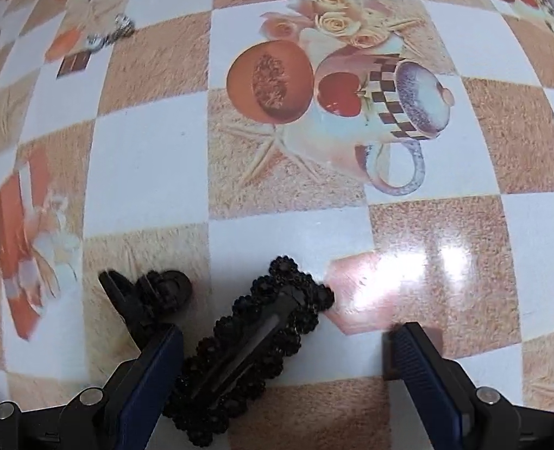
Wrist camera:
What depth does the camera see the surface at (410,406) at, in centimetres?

Its depth is about 11.0 cm.

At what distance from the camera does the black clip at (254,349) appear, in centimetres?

11.3 cm.

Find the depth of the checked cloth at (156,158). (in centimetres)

That's 14.5 cm.

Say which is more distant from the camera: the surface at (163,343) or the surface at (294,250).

The surface at (294,250) lies farther out.

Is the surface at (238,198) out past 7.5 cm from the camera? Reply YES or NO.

YES

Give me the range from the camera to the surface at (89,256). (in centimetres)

13.6 cm or so.

